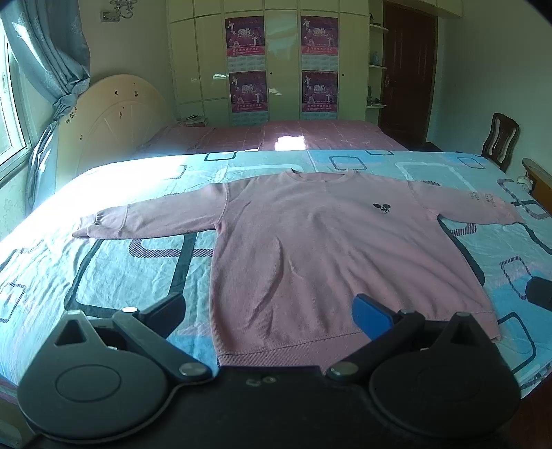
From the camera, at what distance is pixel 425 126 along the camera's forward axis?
3028 millimetres

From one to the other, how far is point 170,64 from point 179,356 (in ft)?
9.687

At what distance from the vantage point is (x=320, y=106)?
2.521m

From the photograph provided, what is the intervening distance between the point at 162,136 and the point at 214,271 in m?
1.893

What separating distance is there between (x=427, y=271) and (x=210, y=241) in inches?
16.30

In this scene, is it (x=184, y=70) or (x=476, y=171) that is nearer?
(x=476, y=171)

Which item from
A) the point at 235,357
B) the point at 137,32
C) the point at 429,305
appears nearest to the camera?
the point at 235,357

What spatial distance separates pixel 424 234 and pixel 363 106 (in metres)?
2.612

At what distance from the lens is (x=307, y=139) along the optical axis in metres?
1.648

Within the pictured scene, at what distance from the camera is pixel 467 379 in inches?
1.77

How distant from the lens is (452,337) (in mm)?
69

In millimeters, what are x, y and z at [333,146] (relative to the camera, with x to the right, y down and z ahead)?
(394, -551, 1514)

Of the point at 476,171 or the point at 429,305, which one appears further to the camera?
the point at 476,171

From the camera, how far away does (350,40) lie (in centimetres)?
203.1

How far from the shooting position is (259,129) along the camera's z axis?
6.625ft

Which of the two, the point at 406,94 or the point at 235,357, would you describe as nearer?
the point at 235,357

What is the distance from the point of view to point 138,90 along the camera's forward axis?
5.094 ft

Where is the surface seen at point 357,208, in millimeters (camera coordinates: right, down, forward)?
(198, -60, 563)

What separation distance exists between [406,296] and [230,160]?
26.02 inches

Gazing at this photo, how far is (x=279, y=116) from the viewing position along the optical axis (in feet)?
8.494

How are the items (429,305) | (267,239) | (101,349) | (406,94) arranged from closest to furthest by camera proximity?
1. (101,349)
2. (429,305)
3. (267,239)
4. (406,94)

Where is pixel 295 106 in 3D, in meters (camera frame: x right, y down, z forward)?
(0.265, -1.385, 2.517)

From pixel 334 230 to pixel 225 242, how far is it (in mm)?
216
